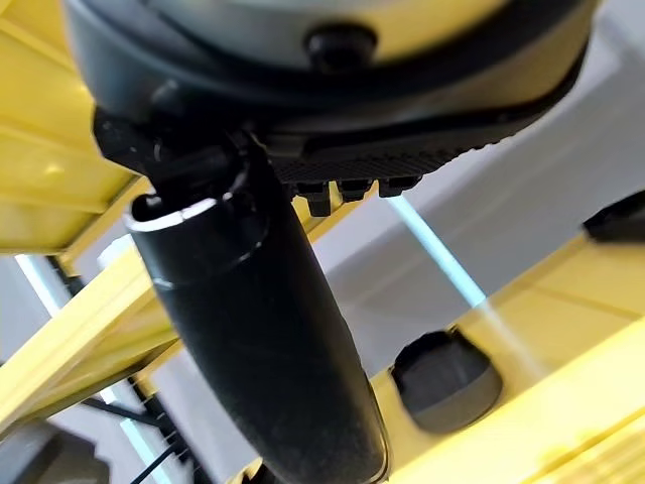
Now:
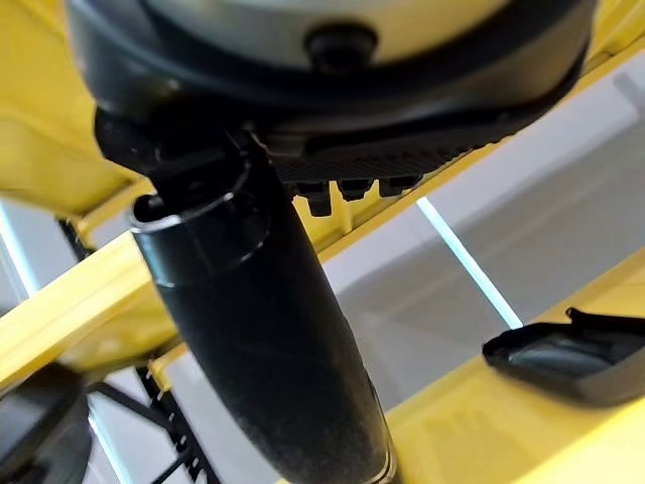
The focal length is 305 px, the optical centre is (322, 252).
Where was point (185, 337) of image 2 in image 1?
on the gripper
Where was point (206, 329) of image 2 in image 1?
on the gripper
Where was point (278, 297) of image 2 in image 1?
on the gripper
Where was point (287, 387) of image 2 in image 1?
on the gripper
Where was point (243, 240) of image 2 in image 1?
on the gripper
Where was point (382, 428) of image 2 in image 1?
on the gripper
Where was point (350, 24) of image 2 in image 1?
on the gripper
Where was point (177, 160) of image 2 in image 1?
on the gripper
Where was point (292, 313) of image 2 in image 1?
on the gripper
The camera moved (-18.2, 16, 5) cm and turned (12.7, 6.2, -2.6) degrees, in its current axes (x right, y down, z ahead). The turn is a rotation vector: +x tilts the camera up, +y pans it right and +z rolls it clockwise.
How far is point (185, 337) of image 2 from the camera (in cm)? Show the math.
Match in image 1: it moves with the camera, so can't triangulate
Depth by eye ≈ 6.5 cm
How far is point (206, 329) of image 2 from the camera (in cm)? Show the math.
Match in image 1: it moves with the camera, so can't triangulate
Depth by eye ≈ 6.2 cm
